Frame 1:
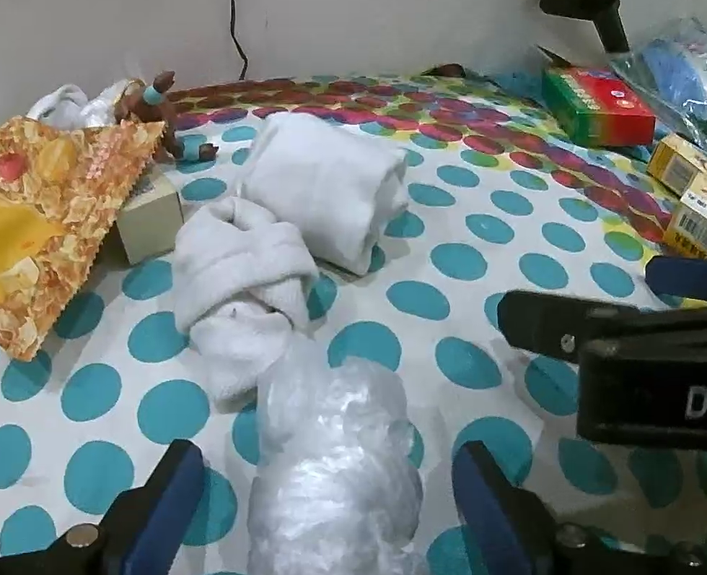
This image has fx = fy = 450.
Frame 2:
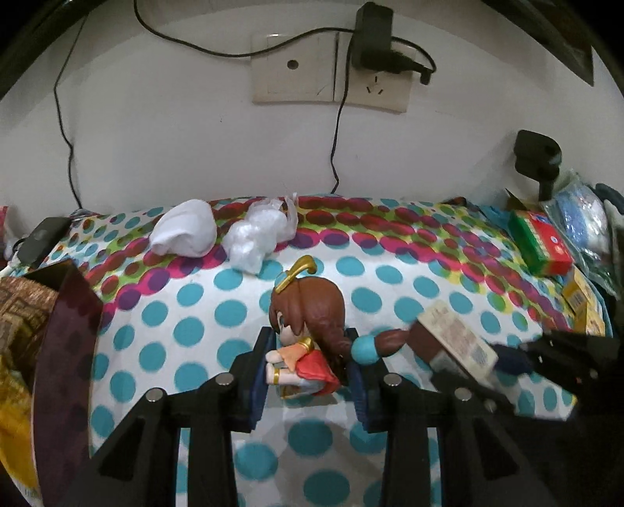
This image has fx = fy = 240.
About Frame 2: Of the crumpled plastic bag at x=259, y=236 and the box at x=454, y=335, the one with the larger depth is the crumpled plastic bag.
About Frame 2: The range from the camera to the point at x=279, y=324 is 11.0cm.
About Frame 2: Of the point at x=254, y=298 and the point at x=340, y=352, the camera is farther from the point at x=254, y=298.
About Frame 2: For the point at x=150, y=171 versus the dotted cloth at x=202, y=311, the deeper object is the point at x=150, y=171.
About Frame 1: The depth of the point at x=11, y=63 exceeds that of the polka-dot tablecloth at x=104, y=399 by 14.3cm.
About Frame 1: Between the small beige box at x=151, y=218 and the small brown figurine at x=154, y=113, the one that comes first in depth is the small beige box.
